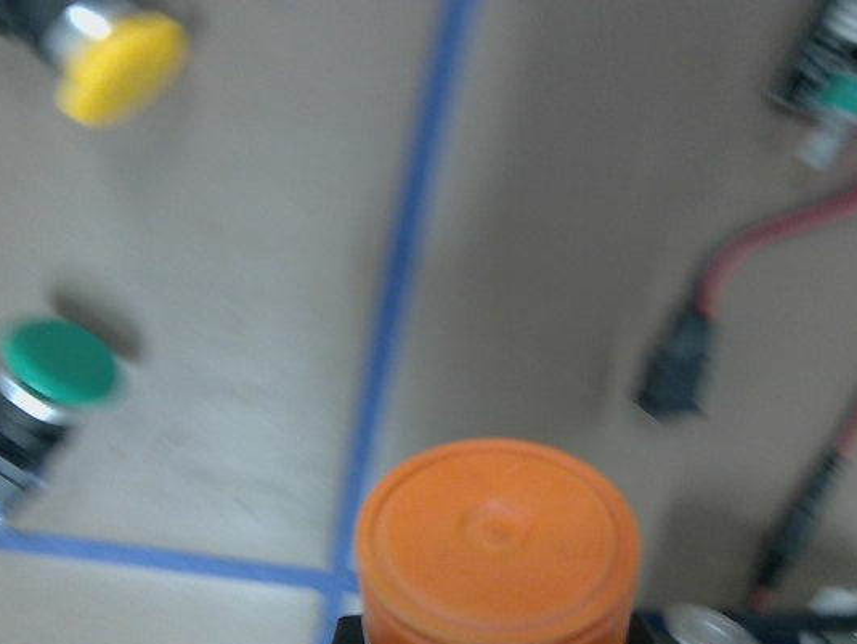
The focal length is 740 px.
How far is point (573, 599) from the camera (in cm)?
10.5
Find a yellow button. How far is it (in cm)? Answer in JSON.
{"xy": [124, 71], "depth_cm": 20.0}
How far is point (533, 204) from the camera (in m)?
0.245
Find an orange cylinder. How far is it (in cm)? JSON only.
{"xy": [498, 546], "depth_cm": 11.3}
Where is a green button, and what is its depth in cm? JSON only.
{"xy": [52, 354], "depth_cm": 22.9}
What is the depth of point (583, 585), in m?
0.107
